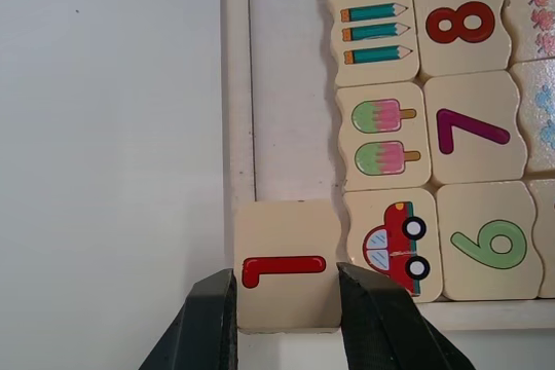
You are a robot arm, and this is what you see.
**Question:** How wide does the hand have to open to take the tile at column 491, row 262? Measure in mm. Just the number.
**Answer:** 27

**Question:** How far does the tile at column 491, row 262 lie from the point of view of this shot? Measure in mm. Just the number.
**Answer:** 125

